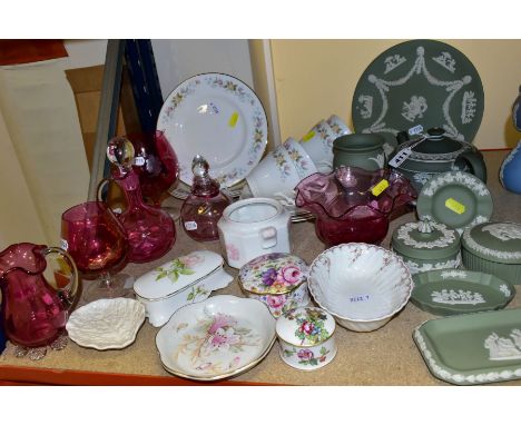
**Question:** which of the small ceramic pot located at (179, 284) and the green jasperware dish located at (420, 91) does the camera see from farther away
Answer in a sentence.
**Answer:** As for the small ceramic pot located at (179, 284) and the green jasperware dish located at (420, 91), the farther away is the green jasperware dish.

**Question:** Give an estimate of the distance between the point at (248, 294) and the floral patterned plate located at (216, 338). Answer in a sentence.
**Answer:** The floral patterned plate located at (216, 338) lies at a distance from the point at (248, 294) of about 78 mm.

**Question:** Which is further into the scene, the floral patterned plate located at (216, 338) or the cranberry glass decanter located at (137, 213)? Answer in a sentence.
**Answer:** Between the floral patterned plate located at (216, 338) and the cranberry glass decanter located at (137, 213), the object deeper in the scene is the cranberry glass decanter.

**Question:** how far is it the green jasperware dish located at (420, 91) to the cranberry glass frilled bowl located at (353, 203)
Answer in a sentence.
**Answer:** In the real scene, the green jasperware dish located at (420, 91) and the cranberry glass frilled bowl located at (353, 203) are separated by 280 mm, point to point.

